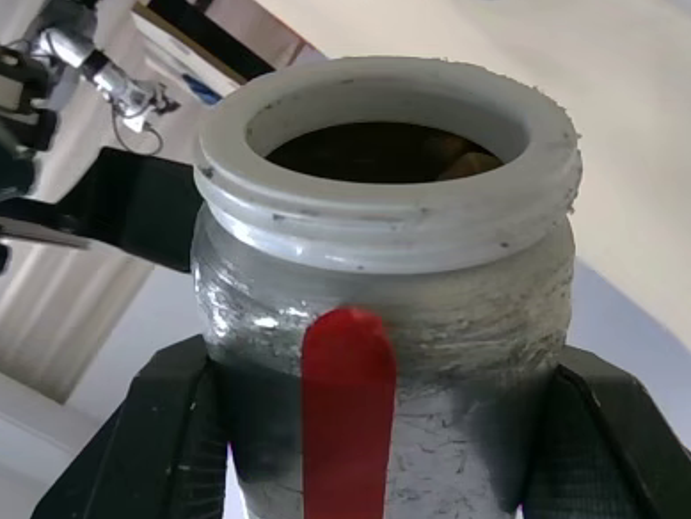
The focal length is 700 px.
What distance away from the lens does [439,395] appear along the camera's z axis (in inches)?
2.80

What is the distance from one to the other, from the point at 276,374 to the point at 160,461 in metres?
0.015

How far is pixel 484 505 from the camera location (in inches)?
3.25

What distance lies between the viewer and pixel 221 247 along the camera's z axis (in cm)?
7.4

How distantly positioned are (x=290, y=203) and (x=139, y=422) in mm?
29

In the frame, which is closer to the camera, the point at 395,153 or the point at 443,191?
the point at 443,191

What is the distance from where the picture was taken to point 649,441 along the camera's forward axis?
69 millimetres

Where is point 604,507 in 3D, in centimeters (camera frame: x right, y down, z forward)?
(2.6, 2.5, 6.9)

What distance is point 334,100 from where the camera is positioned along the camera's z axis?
0.282 ft

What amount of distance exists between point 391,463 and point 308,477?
0.41 inches

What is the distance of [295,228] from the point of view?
65 millimetres

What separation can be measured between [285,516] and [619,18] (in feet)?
0.746

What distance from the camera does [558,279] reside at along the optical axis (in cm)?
7.4

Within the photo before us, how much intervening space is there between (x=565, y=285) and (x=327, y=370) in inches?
1.07

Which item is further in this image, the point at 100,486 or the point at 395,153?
the point at 395,153

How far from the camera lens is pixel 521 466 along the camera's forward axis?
8.5cm

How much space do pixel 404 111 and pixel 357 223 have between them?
2.8 centimetres

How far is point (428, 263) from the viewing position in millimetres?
65

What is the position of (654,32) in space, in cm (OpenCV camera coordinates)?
(10.5, -7.7, 24.4)

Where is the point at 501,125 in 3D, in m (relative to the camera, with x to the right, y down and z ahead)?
(0.017, -0.015, 0.080)
